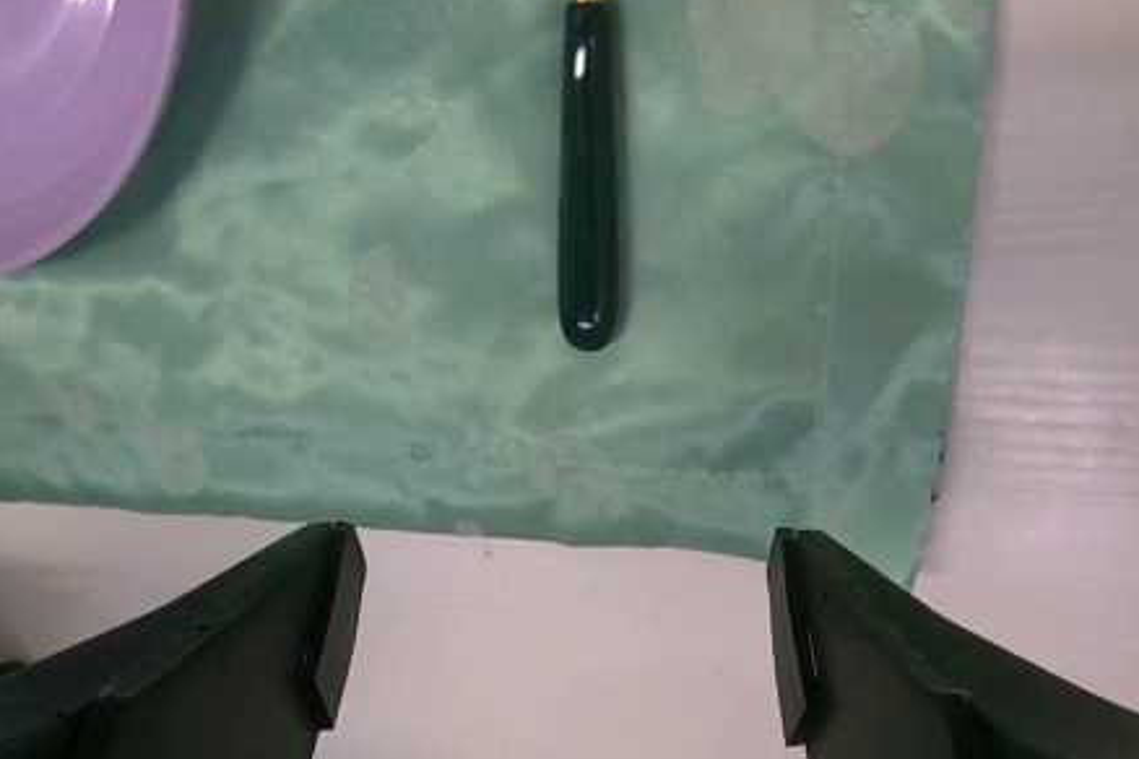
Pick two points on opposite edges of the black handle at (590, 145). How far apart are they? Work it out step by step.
Physical size ≈ 8.0 cm
Edges: (590, 3), (590, 349)
Size in the image = 349 − 3 = 346 px
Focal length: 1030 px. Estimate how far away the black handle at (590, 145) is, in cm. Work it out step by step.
Depth = focal length × physical size ÷ size in the image = 1030 × 8.0 ÷ 346 = 23.8 cm
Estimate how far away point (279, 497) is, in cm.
29.7
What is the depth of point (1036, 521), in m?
0.260
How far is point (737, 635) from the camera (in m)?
0.294
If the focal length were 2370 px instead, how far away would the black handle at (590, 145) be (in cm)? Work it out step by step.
Depth = focal length × physical size ÷ size in the image = 2370 × 8.0 ÷ 346 = 54.8 cm
